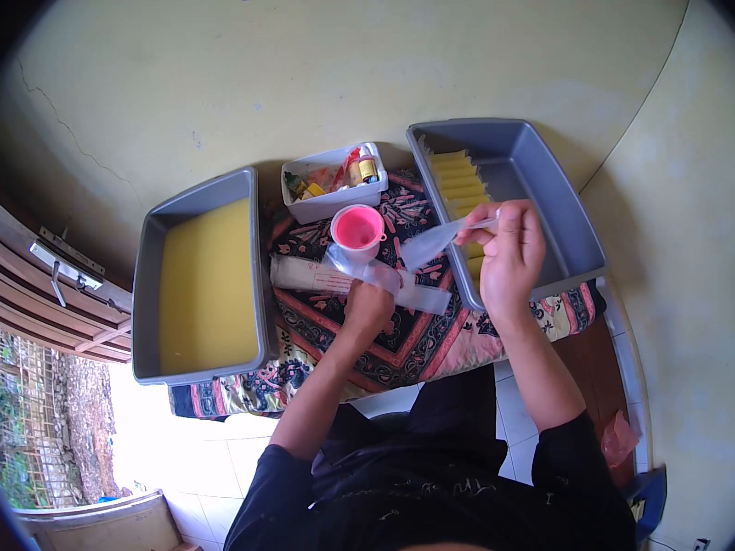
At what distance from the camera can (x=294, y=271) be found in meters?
0.519

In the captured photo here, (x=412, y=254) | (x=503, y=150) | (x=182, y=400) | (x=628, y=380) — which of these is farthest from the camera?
(x=628, y=380)

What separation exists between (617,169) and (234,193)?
1158 mm

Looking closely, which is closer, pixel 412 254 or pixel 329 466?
pixel 412 254

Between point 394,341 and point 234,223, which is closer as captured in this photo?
point 394,341

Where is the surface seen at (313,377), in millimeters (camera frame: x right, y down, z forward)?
(-82, 153, 402)

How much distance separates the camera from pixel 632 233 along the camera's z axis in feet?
2.120

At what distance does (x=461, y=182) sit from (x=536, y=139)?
8.93 inches

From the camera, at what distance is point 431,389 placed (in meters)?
0.619

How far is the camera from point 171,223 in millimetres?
546

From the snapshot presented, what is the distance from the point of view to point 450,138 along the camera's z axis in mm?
518

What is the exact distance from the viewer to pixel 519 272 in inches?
9.13

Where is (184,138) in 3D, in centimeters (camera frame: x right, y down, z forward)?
(-33.8, -25.3, 39.2)

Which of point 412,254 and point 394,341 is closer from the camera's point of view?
point 412,254

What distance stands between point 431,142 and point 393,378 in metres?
0.454

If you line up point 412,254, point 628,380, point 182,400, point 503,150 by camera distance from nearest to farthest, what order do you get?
point 412,254 → point 182,400 → point 503,150 → point 628,380

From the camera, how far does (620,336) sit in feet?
2.480

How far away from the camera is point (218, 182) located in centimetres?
50.0

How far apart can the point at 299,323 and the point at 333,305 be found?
0.230 feet

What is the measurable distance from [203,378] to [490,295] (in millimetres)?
403

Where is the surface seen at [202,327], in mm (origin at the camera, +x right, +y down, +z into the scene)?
(-306, 93, 452)

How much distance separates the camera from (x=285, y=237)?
56.3cm

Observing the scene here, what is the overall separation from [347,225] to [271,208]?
208 millimetres
